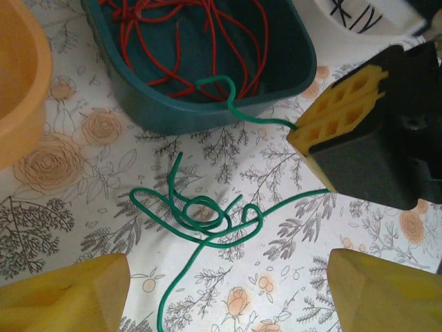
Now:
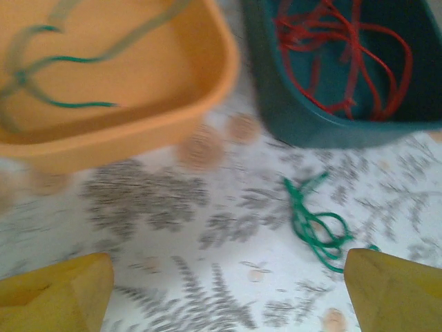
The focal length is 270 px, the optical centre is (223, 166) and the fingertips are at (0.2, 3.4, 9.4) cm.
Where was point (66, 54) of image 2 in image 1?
out of view
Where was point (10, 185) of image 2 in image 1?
out of view
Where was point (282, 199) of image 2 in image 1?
[163, 195]
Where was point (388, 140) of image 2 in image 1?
[264, 109]
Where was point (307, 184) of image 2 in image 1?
[188, 171]
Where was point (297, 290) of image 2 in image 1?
[196, 283]
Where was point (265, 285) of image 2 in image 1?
[161, 291]
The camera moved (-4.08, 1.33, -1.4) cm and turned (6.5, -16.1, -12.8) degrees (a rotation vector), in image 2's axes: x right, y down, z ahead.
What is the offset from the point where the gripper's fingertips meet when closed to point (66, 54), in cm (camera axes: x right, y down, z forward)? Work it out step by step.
Same point in image 1: out of view, so can't triangulate
Depth by eye: about 20.9 cm
Right of the camera: about -12.3 cm
Down from the camera: about -8.7 cm
Offset = (right, down, depth) - fingertips = (-12.3, -8.7, 20.9) - (0.2, 3.4, 9.4) = (-12.5, -12.1, 11.5) cm
Between the fingers? no
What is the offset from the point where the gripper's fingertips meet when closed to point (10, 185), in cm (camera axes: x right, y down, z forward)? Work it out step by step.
Same point in image 1: out of view, so can't triangulate
Depth by eye: about 17.2 cm
Right of the camera: about -13.8 cm
Down from the camera: about 1.2 cm
Offset = (right, down, depth) - fingertips = (-13.8, 1.2, 17.2) - (0.2, 3.4, 9.4) = (-14.0, -2.2, 7.8) cm
Between the fingers? no
